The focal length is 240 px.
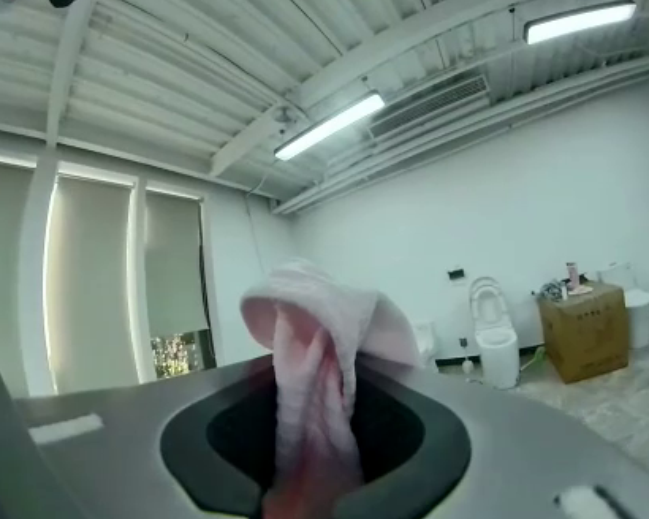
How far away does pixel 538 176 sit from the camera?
1914mm

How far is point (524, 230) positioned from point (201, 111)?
3373 millimetres

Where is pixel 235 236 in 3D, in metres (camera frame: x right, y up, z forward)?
(-1.137, 0.281, 2.908)

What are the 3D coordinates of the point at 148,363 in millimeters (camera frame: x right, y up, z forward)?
(-1610, -986, 1840)

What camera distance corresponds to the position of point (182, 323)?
2.294m

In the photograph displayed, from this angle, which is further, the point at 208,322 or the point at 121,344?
the point at 208,322

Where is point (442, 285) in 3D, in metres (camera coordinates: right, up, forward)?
(1.341, -0.315, 2.563)

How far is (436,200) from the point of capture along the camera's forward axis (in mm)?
2587

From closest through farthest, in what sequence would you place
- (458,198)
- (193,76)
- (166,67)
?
(166,67) < (193,76) < (458,198)

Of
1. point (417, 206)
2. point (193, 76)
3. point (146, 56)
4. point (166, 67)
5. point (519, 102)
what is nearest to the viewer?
point (146, 56)

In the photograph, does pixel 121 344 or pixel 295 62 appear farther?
pixel 121 344

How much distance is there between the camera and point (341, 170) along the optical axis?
112.79 inches

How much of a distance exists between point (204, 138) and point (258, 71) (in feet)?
3.158

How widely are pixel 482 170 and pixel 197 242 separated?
11.094 ft

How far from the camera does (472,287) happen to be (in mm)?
2205

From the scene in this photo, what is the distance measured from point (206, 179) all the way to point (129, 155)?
2.951 feet

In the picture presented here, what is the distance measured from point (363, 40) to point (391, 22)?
0.248 metres

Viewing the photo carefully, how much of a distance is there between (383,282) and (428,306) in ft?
2.018

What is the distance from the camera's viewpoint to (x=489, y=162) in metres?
2.211

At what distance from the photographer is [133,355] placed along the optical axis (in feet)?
5.986

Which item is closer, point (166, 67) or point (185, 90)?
point (166, 67)

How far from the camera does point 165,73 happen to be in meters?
1.275

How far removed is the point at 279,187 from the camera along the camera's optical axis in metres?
3.357
